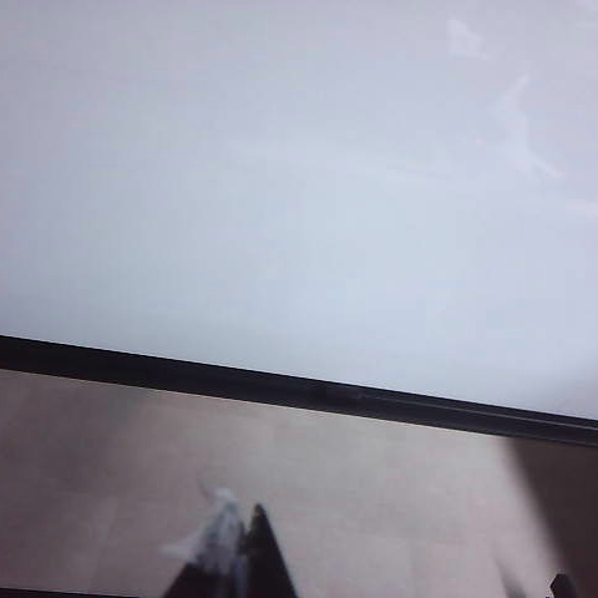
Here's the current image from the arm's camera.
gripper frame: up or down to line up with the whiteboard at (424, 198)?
You'd move down.
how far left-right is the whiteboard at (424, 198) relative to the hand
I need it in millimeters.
102 mm to the right, roughly.
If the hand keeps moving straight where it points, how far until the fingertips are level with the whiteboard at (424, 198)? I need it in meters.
Around 0.350 m forward.
